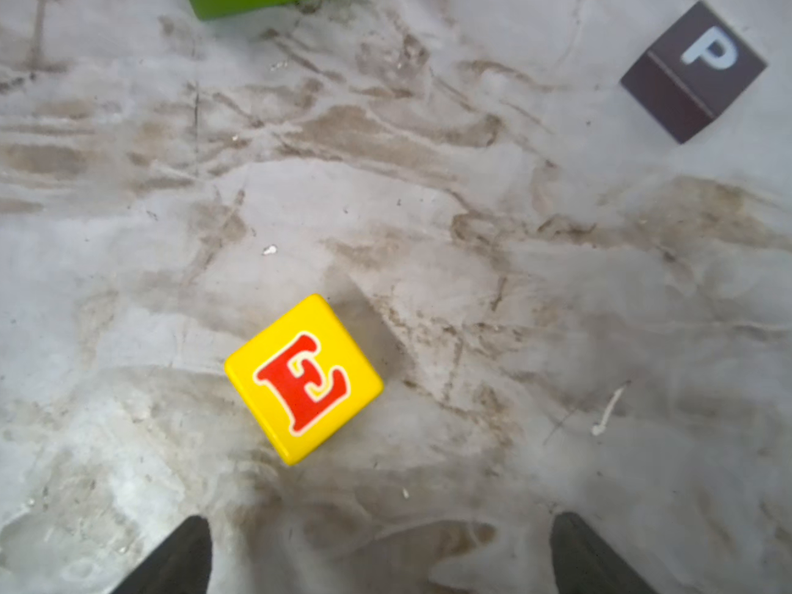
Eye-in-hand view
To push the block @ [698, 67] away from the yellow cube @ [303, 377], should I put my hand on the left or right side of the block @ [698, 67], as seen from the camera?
left
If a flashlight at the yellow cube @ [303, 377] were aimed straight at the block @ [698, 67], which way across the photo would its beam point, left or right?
right
